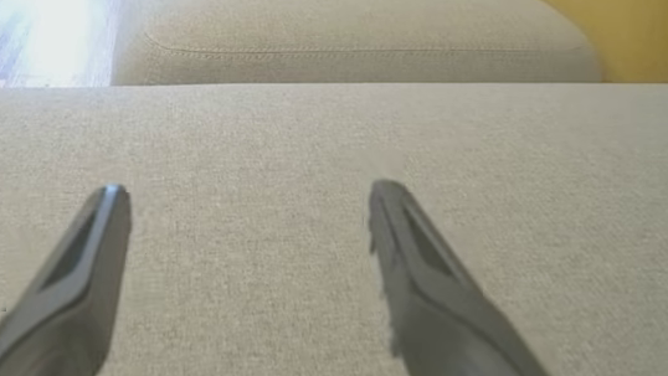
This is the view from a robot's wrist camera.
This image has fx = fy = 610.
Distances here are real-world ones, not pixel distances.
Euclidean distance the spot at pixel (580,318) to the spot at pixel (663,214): 4 inches
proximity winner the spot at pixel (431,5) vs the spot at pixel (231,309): the spot at pixel (231,309)
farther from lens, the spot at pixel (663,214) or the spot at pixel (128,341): the spot at pixel (663,214)
